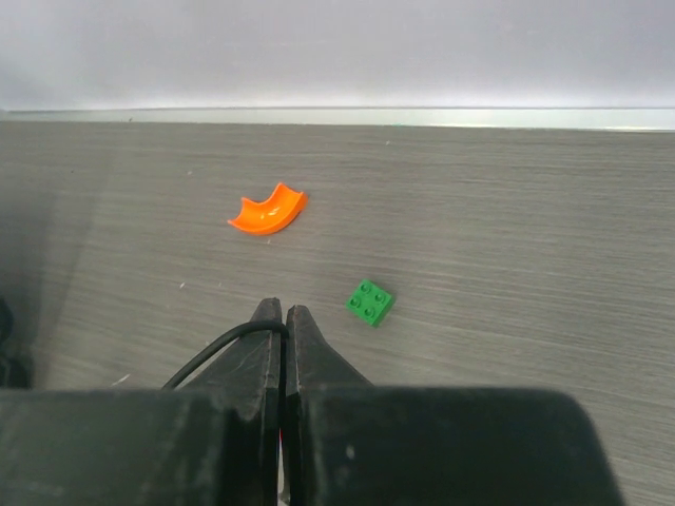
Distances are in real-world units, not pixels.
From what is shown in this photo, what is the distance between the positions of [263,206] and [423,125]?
18.7 cm

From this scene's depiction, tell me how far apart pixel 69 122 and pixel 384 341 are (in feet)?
1.89

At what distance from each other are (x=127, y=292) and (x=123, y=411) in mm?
542

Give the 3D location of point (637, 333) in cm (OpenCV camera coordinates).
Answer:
(23.0, 6.3, 37.2)

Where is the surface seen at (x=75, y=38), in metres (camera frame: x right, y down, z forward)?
(-0.312, -0.256, 0.514)

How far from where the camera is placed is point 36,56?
0.56m

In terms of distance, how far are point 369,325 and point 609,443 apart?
7.91 inches

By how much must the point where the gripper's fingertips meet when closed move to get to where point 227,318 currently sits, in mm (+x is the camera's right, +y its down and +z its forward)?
(-99, 50, 324)

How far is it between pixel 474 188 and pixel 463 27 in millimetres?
140

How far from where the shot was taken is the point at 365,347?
42.4 cm

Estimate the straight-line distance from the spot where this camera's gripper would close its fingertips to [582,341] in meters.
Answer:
0.32

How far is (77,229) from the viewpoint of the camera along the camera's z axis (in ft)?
1.89

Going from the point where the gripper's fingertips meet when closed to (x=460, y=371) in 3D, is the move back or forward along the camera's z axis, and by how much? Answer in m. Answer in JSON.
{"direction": "forward", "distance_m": 0.248}

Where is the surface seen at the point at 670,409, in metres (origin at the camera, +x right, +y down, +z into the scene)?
(0.240, 0.114, 0.351)

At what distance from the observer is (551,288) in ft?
1.31

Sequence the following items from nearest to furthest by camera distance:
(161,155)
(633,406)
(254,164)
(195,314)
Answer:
(633,406)
(195,314)
(254,164)
(161,155)

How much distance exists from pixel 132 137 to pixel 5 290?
0.890ft

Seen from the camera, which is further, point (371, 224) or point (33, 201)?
point (33, 201)

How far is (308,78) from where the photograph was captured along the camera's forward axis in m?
0.51

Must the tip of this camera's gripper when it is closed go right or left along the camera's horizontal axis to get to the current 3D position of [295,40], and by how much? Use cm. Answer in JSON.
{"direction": "left", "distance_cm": 2.5}

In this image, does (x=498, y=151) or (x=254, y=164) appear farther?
(x=254, y=164)

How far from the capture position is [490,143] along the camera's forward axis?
45.8 centimetres

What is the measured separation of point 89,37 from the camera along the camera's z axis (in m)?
0.51

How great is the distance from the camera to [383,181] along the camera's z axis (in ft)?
1.56

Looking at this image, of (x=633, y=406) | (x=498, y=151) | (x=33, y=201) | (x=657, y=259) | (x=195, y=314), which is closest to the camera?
(x=633, y=406)

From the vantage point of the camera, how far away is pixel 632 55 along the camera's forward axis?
0.39 meters

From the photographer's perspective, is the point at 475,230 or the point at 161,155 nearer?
the point at 475,230
